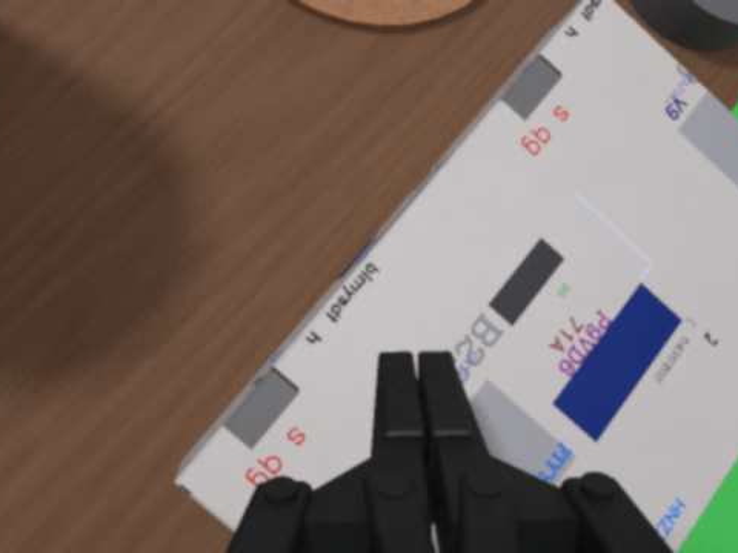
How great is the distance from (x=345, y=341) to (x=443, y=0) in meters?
0.11

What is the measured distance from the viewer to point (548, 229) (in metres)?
0.18

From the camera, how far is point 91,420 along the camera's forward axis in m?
0.18

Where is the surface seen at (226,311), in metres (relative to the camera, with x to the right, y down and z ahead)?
(-0.038, 0.009, 0.189)

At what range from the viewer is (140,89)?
0.19 metres

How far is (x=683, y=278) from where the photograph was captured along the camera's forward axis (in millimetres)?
184

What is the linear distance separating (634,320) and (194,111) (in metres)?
0.13

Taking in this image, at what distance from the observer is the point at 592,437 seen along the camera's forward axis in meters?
0.17

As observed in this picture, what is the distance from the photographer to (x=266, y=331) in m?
0.19

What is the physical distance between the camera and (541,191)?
178 millimetres

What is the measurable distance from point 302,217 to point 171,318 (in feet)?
0.15

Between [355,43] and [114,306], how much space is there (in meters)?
0.10

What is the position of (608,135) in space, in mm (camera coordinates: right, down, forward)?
(61, -36, 184)

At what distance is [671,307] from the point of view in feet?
0.60
